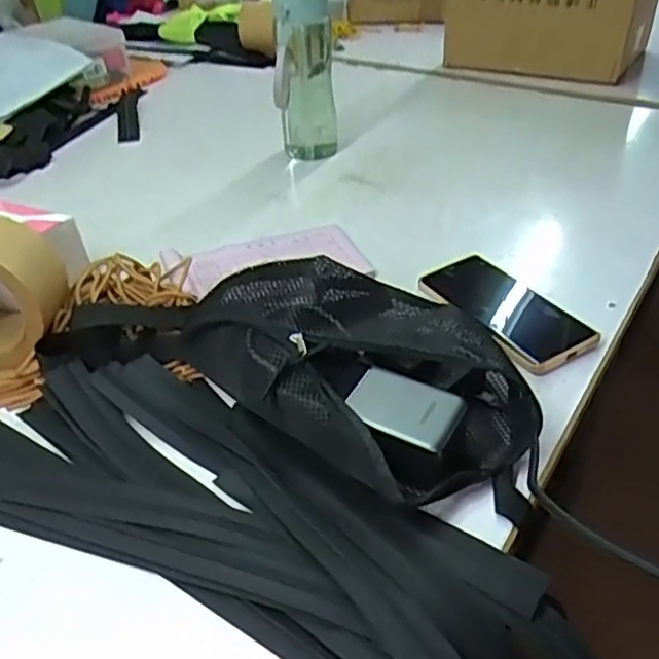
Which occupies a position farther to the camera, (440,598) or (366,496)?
(366,496)

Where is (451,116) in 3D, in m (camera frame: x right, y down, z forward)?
(0.206, -0.352, 1.142)

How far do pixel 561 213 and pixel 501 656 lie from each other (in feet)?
3.175

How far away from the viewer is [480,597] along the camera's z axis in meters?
0.367

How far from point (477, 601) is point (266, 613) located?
4.81 inches

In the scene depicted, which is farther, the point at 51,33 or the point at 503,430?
the point at 51,33

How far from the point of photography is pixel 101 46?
1.076 metres

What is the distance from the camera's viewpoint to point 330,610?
0.367 metres

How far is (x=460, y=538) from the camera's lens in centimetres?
40.2

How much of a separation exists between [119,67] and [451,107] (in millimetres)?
535

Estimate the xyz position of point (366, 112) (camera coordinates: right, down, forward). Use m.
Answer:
(0.066, -0.375, 1.200)

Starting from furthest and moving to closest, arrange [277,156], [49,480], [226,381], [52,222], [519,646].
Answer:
[277,156] → [52,222] → [226,381] → [49,480] → [519,646]

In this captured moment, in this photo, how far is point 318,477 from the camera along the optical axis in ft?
1.470

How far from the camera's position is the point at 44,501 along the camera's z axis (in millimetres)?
447

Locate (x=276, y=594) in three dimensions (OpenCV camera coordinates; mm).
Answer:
(-31, 156, 377)

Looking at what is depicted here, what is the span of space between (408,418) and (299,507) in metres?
0.092

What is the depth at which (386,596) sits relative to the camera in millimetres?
370

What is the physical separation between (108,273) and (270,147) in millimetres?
385

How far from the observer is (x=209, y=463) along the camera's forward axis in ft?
1.542

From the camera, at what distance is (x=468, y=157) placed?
1177 mm

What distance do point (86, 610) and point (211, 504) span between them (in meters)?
0.097

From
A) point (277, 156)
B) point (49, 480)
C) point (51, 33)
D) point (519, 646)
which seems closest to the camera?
point (519, 646)

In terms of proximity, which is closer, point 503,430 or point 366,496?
point 366,496
